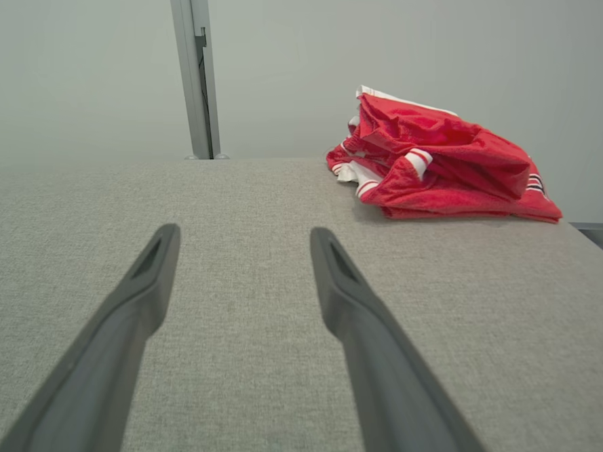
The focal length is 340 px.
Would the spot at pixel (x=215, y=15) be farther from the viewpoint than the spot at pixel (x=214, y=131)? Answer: no
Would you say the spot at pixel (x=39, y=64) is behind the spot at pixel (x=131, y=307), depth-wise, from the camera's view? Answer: yes
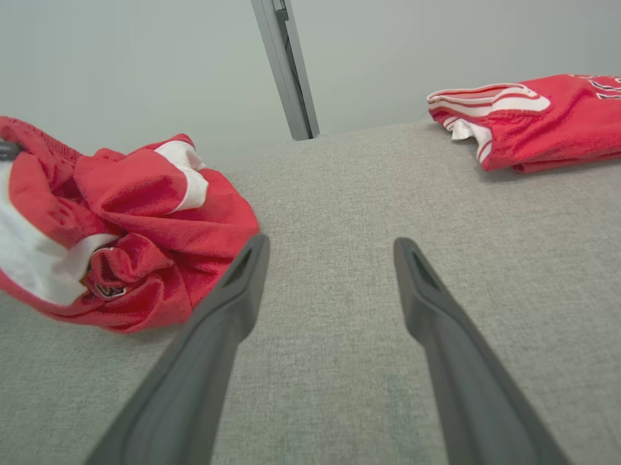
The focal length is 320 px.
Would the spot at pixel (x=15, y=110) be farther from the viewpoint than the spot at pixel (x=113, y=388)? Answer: yes
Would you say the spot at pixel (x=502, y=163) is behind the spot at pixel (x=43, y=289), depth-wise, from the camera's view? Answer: yes
